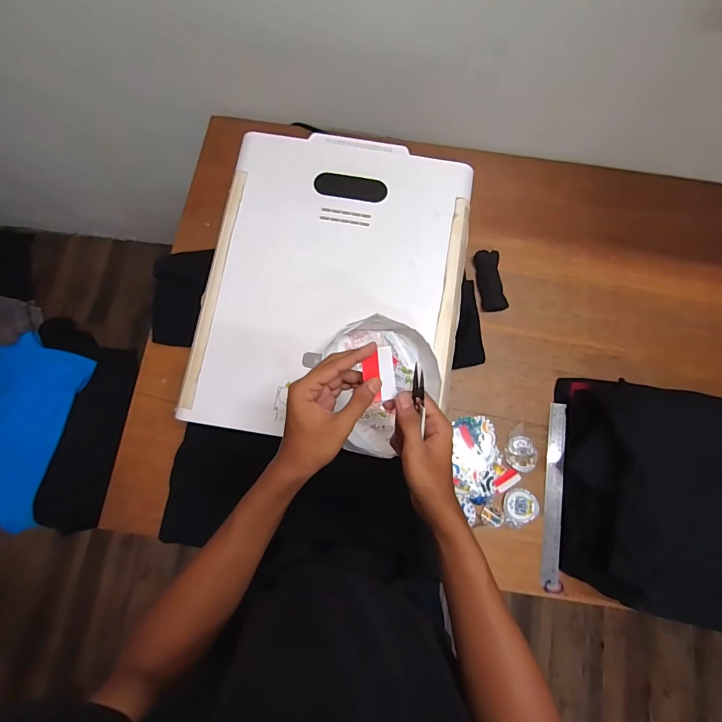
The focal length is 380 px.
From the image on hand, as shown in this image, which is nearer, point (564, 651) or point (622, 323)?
point (622, 323)

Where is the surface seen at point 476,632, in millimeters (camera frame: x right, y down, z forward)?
(112, 263, 370)

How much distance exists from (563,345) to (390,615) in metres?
0.614

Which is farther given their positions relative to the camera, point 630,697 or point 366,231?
point 630,697

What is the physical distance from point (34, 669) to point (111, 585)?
340 mm

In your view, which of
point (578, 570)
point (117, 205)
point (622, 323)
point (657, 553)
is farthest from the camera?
point (117, 205)

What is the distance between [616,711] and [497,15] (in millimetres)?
2178

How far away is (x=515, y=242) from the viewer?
809mm

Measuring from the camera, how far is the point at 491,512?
27.62 inches

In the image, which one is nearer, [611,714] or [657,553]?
[657,553]

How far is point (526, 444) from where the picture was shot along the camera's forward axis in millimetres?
727

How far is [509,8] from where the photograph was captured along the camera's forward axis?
93.5 cm

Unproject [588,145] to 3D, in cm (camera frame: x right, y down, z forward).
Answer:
(57.2, -54.3, 98.0)

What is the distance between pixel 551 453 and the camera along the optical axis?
73.0 cm

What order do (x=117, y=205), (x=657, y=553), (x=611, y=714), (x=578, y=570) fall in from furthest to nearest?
(x=117, y=205), (x=611, y=714), (x=578, y=570), (x=657, y=553)

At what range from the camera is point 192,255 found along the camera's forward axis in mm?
815

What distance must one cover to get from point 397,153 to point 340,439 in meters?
0.527

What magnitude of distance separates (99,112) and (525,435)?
6.023ft

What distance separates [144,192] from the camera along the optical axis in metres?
1.654

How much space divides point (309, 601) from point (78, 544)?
1.452m

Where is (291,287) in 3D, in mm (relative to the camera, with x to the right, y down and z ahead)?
(-115, -122, 638)

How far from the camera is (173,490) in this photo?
0.682 metres

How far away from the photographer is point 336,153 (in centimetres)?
67.0
